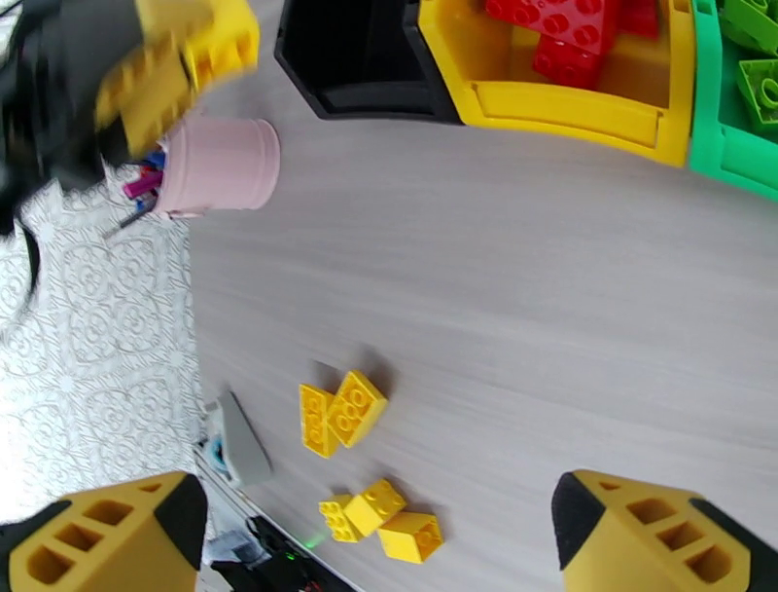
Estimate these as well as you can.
**which way to nudge the arm for the red lego at [565, 64], left or right**
right

**which way to nudge the arm for the yellow open-top rectangular plastic bin at [638, 109], left or right**
right

**which way to nudge the arm for the pink cup at [223, 165], left or right**
left

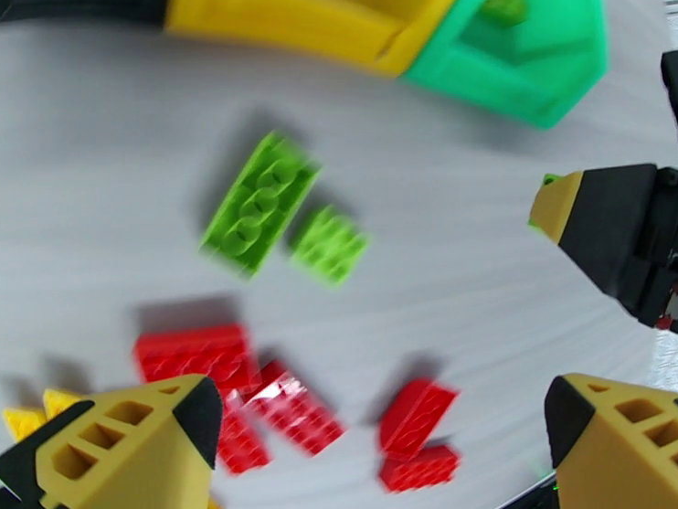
**which way to nudge the arm for the light green lego at [330, 245], left or right**
left

**which way to nudge the arm for the yellow bin at [263, 10], left or right**
left

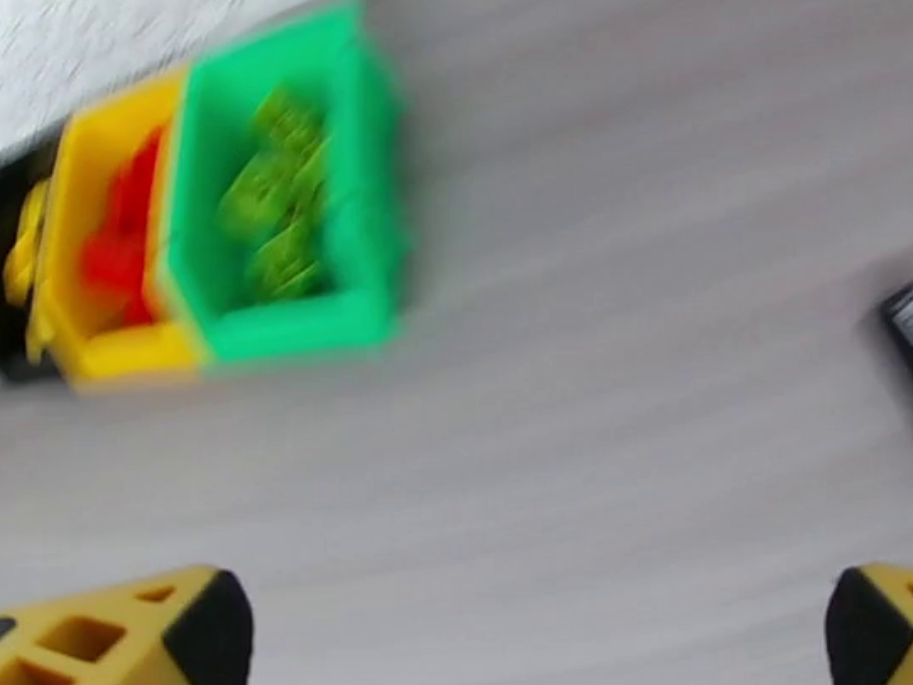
**which way to nudge the arm for the yellow open-top rectangular plastic bin at [75, 317], left or right**
left

**which way to nudge the arm for the green bin at [202, 261], left or right**
left

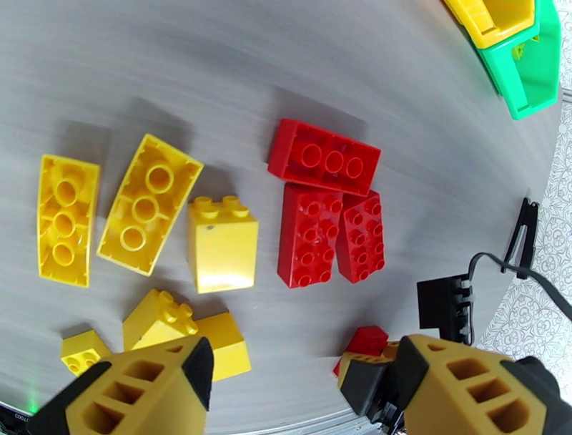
**which way to nudge the arm for the yellow brick at [223, 228], left or right**
left

**which way to nudge the arm for the yellow lego at [161, 175], left or right**
left

